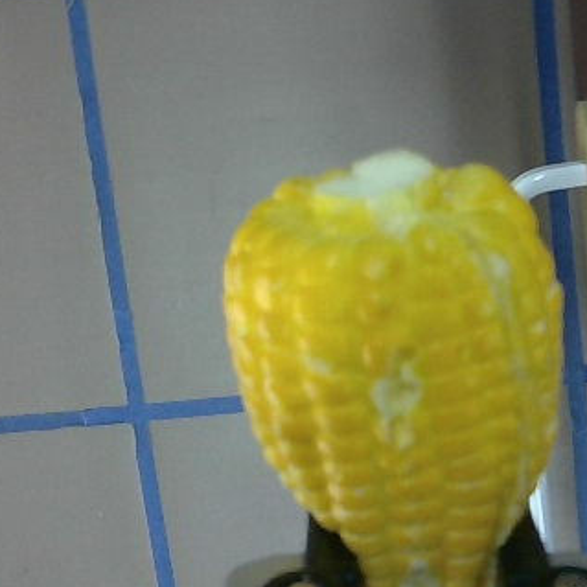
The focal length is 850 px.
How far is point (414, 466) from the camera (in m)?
0.12
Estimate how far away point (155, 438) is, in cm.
48.6
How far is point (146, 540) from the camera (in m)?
0.50
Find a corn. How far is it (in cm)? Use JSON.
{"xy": [396, 293], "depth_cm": 11.8}
